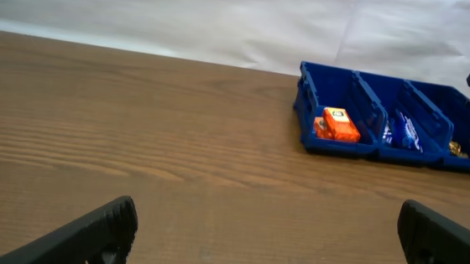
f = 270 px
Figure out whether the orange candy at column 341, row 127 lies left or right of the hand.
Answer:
right
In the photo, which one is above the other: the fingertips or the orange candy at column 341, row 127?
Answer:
the orange candy at column 341, row 127
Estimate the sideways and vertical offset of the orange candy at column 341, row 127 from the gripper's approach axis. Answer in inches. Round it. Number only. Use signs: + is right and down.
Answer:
4, 4
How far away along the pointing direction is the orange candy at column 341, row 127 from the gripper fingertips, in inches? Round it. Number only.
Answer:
11
